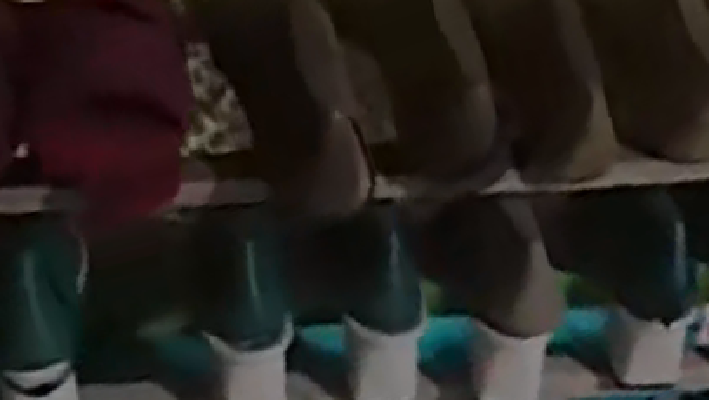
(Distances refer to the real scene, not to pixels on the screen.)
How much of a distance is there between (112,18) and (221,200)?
16.0 cm

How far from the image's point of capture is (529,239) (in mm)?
840

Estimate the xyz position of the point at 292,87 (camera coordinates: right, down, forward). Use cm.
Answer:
(-3.5, -6.3, 72.6)

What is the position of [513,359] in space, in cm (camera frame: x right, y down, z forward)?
(10.7, 10.7, 86.2)

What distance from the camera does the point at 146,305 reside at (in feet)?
3.823

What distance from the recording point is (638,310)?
2.880ft

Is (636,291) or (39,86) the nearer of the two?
(39,86)

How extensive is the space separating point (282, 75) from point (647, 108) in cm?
23.6

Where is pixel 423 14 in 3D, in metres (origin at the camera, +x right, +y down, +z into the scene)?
(0.041, -0.110, 0.762)

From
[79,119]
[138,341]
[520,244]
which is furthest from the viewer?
[138,341]

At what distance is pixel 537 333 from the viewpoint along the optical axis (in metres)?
0.852

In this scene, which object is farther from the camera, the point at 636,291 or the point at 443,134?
the point at 636,291

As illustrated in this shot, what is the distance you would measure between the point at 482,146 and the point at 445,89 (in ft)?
0.128

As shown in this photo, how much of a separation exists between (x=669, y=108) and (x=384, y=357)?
24.2 centimetres

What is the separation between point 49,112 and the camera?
72.0cm

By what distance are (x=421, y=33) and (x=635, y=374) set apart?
28.8 cm

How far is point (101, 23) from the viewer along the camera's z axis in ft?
2.678

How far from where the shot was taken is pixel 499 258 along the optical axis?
849 mm

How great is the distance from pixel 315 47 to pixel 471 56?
0.301ft

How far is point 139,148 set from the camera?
0.733 metres

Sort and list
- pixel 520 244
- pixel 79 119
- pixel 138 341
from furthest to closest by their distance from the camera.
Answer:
pixel 138 341
pixel 520 244
pixel 79 119

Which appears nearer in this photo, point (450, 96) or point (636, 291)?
point (450, 96)

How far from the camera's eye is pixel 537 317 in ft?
2.791
